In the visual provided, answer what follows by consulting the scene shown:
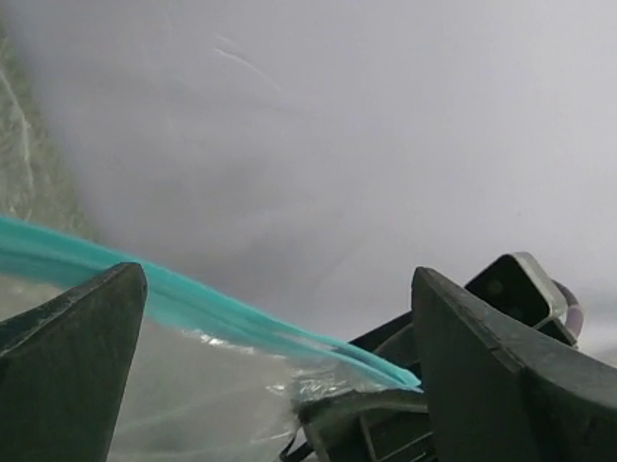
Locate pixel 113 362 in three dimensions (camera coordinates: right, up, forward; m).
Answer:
(-0.045, -0.030, 0.131)

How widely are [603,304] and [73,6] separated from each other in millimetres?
715

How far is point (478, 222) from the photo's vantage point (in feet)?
2.217

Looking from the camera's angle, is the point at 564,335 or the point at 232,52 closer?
the point at 564,335

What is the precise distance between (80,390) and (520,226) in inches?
25.19

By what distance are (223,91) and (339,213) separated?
192mm

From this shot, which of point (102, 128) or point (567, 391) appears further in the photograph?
point (102, 128)

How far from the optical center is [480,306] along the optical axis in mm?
121

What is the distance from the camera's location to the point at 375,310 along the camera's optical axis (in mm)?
732

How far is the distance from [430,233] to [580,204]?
0.176m

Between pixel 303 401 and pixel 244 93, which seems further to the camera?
pixel 244 93

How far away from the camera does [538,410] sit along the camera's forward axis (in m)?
0.081

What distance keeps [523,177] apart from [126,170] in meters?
0.453

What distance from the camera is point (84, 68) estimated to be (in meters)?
0.587

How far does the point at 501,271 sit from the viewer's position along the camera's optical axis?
12.66 inches

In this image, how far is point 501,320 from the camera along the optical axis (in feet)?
0.362

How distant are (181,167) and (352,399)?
1.508ft

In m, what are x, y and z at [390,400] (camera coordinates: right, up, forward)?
(0.035, -0.072, 0.244)

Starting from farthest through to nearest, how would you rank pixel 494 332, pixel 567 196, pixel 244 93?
pixel 567 196
pixel 244 93
pixel 494 332

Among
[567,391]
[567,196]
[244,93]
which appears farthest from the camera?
[567,196]

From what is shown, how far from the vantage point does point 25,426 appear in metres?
0.092

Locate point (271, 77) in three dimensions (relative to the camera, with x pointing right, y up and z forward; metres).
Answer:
(-0.039, 0.162, 0.592)

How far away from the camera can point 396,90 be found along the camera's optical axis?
0.601 m
